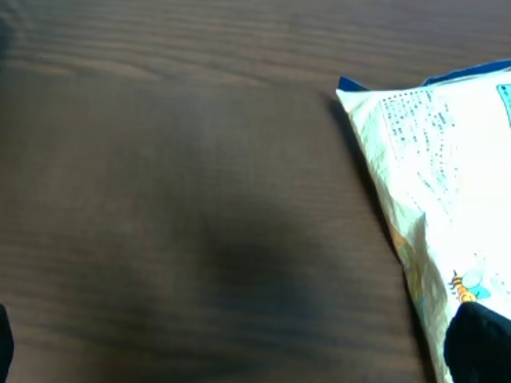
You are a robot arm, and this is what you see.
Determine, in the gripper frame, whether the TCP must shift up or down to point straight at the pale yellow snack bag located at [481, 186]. down
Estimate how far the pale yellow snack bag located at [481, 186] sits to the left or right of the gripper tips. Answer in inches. 5.1 inches right
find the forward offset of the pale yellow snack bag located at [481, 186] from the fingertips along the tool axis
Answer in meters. 0.125 meters
